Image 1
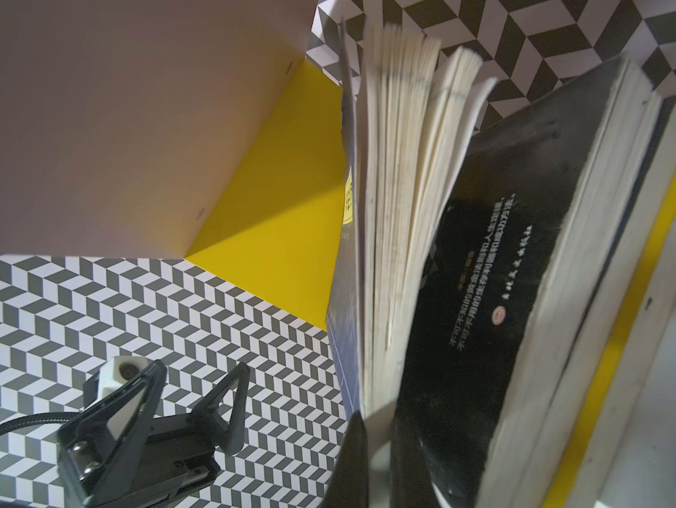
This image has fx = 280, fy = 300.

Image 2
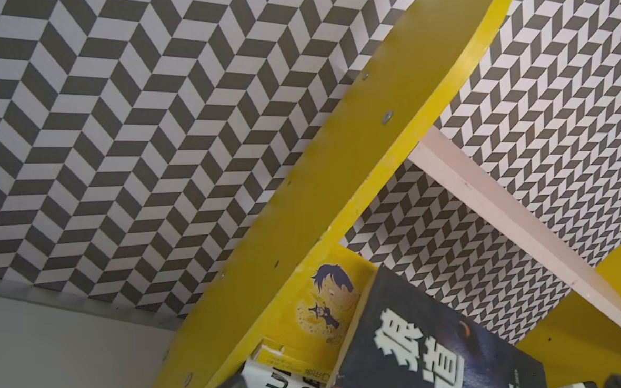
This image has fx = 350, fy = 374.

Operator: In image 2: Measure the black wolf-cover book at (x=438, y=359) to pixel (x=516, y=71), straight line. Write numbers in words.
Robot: Thirty-six centimetres.
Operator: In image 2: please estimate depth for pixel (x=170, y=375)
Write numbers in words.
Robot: Forty-two centimetres.
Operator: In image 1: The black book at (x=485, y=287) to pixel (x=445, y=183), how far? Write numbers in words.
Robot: Five centimetres.
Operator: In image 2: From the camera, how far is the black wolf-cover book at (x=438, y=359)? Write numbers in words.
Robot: Twenty-eight centimetres.
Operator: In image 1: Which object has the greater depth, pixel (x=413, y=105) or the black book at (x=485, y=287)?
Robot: The black book at (x=485, y=287).
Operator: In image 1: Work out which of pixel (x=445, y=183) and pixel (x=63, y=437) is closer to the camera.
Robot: Pixel (x=445, y=183).
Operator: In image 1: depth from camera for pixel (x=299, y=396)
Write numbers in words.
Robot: Fifty-nine centimetres.
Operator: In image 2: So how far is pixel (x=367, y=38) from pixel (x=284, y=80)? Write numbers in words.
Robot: Ten centimetres.
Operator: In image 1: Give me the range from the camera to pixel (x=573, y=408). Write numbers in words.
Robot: Nine centimetres.
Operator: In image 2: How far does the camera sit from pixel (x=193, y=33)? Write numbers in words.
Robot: Thirty-eight centimetres.
